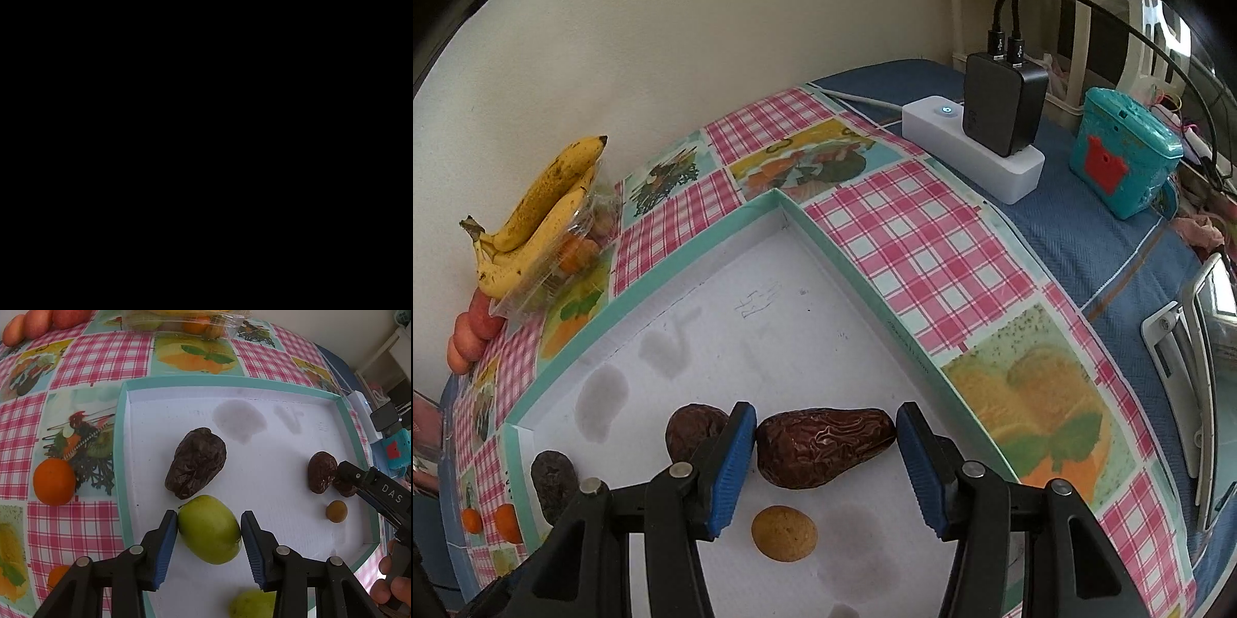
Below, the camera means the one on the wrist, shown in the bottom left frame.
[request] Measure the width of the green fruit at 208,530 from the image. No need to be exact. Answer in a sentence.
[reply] The width across the green fruit at 208,530 works out to 0.04 metres.
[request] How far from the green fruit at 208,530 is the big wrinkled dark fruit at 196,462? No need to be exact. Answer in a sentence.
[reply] As the crow flies, the big wrinkled dark fruit at 196,462 to the green fruit at 208,530 is 0.05 metres.
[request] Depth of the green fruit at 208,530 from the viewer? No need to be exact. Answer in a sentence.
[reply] From the viewpoint of this photo, the green fruit at 208,530 is 0.10 metres away.
